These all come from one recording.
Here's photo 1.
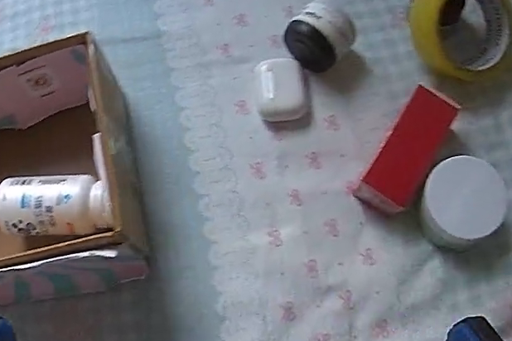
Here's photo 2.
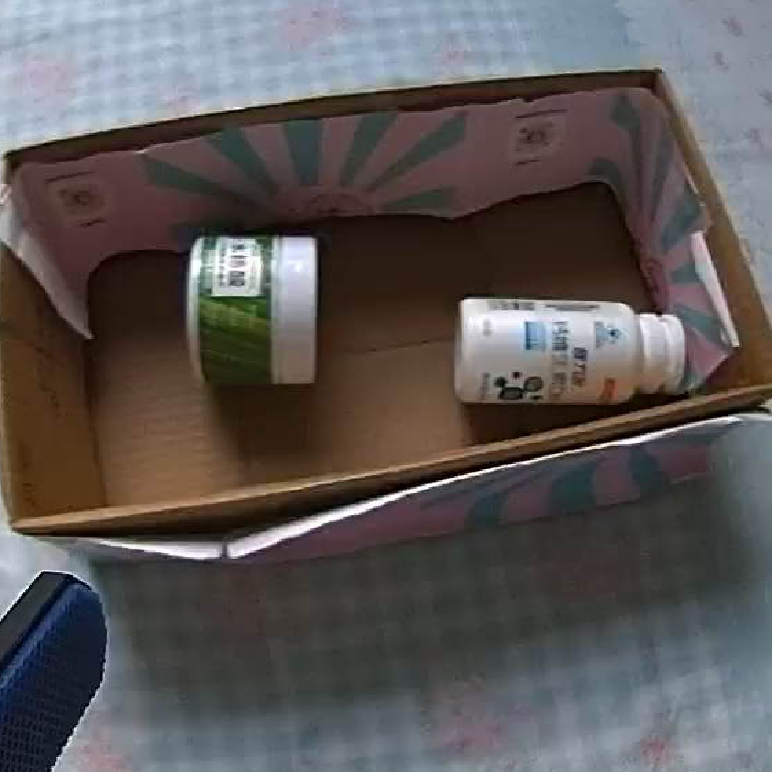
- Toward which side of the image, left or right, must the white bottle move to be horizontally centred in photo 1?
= right
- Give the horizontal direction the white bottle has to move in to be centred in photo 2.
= left
